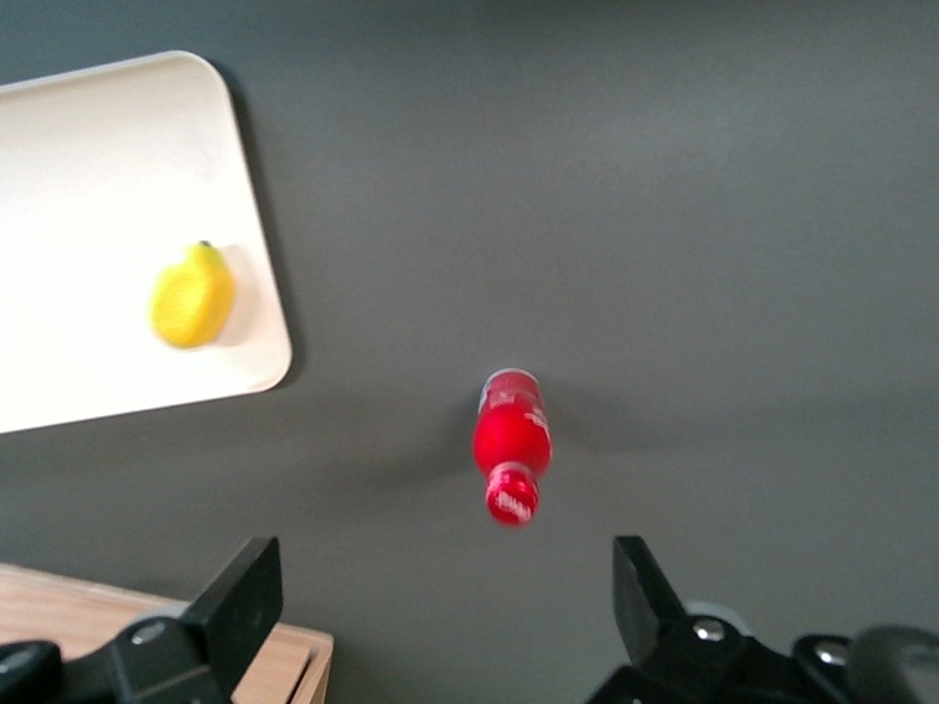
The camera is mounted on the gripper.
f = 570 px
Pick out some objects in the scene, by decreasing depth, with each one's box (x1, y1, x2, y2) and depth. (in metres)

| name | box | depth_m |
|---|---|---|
| wooden box | [0, 565, 333, 704] | 0.486 |
| white tray | [0, 51, 291, 433] | 0.440 |
| yellow pear | [150, 242, 236, 348] | 0.418 |
| red bottle | [472, 368, 552, 527] | 0.313 |

